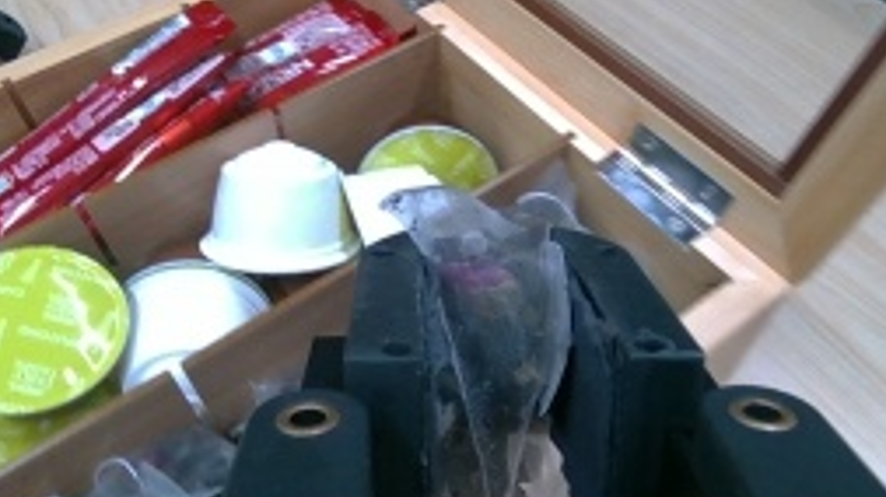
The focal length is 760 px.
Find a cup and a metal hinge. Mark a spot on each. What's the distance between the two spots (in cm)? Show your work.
Cup: pixel (281, 229), depth ≈ 23.5 cm
Metal hinge: pixel (656, 180), depth ≈ 23.4 cm
Difference across the image ≈ 11.6 cm
Depth difference = 23.5 - 23.4 = 0.1 cm
Total distance = √(difference across the image² + depth difference²) = √(11.6² + 0.1²) = 11.6 cm
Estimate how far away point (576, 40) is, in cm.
25.2
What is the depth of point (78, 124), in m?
0.268
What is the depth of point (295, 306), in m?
0.210
